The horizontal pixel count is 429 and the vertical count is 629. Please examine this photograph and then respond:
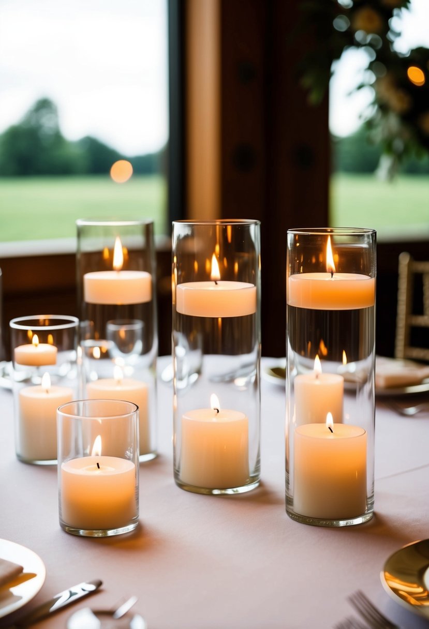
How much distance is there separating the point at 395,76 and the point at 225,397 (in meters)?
2.20

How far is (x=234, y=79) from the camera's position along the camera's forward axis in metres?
2.96

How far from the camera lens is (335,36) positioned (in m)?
2.84

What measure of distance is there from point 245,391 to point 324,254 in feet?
0.72

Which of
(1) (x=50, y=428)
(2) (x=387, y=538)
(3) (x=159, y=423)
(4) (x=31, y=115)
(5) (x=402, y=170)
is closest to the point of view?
(2) (x=387, y=538)

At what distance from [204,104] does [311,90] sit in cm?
45

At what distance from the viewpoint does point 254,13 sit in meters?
2.98

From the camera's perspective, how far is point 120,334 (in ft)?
3.67

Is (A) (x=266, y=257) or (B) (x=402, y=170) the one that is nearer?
(A) (x=266, y=257)

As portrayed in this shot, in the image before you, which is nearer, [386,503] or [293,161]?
[386,503]

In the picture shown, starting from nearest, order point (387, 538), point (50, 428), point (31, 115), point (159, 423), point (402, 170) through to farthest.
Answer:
point (387, 538) < point (50, 428) < point (159, 423) < point (31, 115) < point (402, 170)

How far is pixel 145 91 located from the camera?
9.80 ft

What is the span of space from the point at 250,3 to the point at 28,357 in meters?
2.38

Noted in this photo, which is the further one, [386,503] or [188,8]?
[188,8]

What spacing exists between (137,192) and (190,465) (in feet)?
7.35

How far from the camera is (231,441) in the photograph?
0.90m

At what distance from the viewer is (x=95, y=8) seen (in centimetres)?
280

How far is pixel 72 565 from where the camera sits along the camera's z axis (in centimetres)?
72

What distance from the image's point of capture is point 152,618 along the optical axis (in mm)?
615

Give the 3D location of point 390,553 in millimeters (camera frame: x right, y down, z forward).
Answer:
(182, 248, 742)

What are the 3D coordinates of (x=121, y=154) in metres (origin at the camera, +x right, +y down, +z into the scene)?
(-0.38, -0.66, 2.96)

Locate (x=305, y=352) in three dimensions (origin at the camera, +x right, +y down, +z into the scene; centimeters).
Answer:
(11, 4, 83)

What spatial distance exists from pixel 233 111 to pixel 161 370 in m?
1.76
